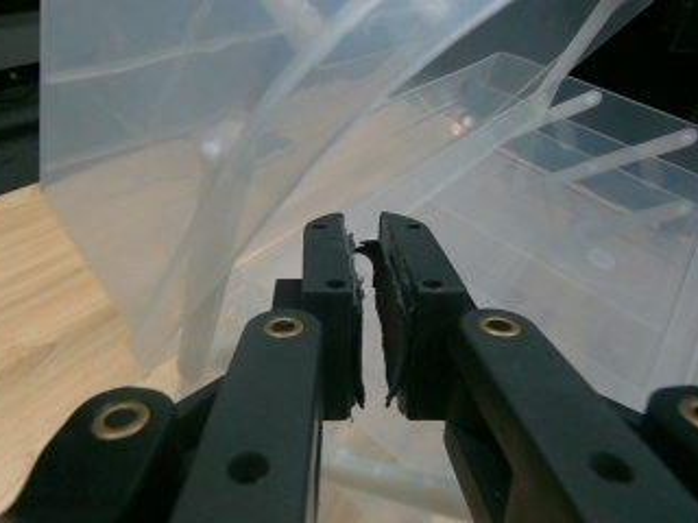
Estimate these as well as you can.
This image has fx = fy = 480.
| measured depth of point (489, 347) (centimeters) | 7.3 |
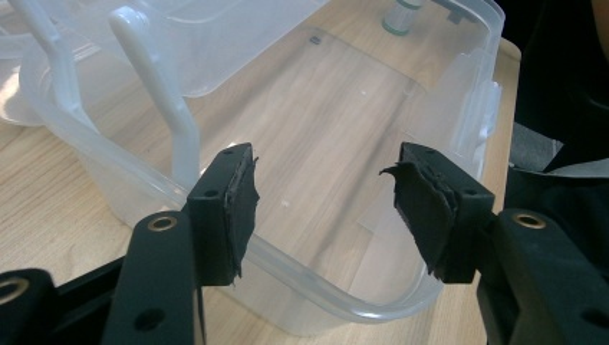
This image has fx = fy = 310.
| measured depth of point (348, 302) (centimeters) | 9.9 |
